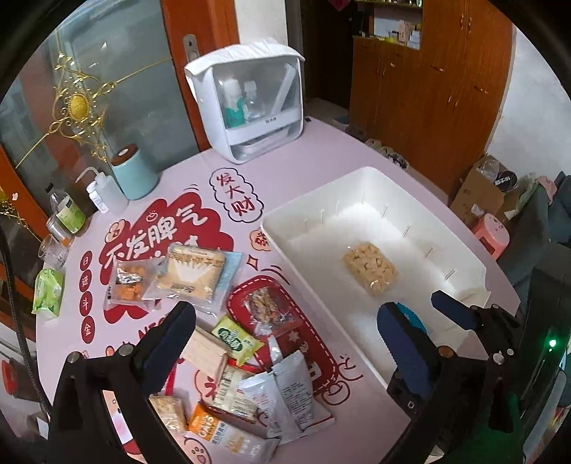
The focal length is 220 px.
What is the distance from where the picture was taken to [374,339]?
0.942 ft

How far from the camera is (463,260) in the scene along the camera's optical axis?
0.276 m

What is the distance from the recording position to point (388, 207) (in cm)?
39.5

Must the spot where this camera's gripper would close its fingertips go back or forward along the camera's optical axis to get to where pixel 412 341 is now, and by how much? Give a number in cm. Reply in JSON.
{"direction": "back", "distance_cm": 5.9}

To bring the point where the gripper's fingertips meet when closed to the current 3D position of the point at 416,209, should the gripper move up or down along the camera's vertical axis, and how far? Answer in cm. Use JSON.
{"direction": "up", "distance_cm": 9.2}

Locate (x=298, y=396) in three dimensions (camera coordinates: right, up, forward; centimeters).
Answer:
(1.8, -18.8, 22.0)

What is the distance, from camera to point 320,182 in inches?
19.59

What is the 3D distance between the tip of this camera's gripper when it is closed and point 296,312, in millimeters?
207

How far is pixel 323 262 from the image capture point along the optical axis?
37.1 centimetres

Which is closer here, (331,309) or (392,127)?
(331,309)

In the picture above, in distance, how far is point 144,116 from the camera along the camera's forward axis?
0.475 metres

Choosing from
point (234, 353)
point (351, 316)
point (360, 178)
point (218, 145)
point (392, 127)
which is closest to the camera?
point (234, 353)

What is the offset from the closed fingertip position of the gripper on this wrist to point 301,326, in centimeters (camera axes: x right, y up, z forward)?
(2.6, -9.1, 18.0)

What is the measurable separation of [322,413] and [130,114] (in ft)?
2.654

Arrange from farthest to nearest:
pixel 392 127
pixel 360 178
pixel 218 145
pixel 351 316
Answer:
pixel 392 127 > pixel 218 145 > pixel 360 178 > pixel 351 316

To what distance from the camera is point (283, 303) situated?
32.2 cm

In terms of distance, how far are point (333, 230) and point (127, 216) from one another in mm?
532

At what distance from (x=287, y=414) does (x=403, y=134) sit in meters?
2.102

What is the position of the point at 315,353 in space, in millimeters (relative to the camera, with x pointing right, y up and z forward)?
(46, -161, 288)

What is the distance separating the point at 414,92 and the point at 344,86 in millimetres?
1346

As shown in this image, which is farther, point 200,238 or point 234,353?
point 200,238

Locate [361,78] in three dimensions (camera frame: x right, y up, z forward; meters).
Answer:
(0.739, 1.551, 1.562)

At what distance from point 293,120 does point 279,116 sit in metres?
0.058

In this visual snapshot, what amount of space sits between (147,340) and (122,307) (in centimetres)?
38.6

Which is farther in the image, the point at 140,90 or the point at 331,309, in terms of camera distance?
the point at 140,90

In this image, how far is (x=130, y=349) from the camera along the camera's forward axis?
6.4 centimetres

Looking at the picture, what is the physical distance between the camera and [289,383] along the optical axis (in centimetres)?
22.7
